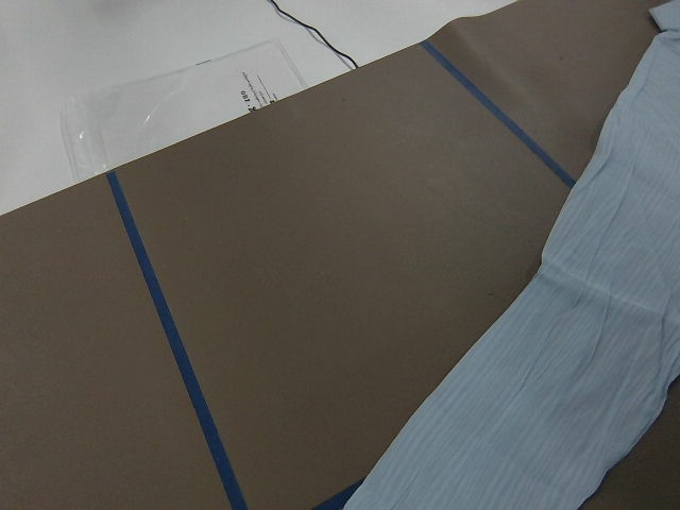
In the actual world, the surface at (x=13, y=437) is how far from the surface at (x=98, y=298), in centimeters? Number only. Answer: 11.4
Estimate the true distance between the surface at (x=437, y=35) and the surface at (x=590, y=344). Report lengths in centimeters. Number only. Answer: 42.0
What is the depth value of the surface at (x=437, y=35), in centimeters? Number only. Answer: 61.6
